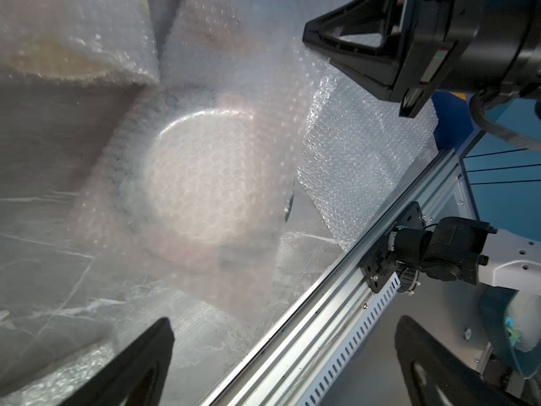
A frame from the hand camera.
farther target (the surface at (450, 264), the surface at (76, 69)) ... The surface at (450, 264).
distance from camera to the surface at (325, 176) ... 35.4 cm.
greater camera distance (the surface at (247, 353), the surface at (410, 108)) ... The surface at (247, 353).
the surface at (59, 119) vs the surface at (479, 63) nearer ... The surface at (479, 63).
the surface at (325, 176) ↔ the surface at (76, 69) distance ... 30.1 cm.
